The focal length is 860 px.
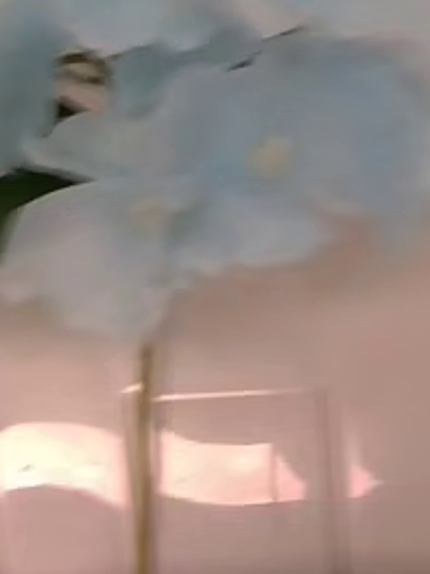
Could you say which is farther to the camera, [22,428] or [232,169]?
[22,428]

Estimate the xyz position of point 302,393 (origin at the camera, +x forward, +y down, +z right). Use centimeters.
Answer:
(26.9, 3.1, 2.6)

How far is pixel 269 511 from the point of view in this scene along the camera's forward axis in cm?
28.3

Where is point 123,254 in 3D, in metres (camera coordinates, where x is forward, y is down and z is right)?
(0.207, -0.008, -0.022)

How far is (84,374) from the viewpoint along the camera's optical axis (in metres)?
0.267

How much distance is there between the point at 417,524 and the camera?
0.929 ft

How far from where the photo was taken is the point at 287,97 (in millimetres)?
191

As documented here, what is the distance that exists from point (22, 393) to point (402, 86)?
0.494 ft

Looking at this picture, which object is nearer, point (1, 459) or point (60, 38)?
point (60, 38)

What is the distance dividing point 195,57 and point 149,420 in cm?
12.6

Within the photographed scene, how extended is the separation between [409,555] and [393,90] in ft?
0.531

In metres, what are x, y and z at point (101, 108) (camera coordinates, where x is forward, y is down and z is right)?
(0.196, -0.042, -0.026)

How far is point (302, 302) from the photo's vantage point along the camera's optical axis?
0.845 ft

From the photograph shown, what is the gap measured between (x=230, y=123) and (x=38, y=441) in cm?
13.3

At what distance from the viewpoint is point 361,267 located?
253mm

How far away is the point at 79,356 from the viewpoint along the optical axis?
10.44 inches

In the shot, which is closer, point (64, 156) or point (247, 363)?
point (64, 156)

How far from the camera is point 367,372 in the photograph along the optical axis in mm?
266

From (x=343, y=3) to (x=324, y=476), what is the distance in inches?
6.04

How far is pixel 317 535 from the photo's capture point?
0.286 meters
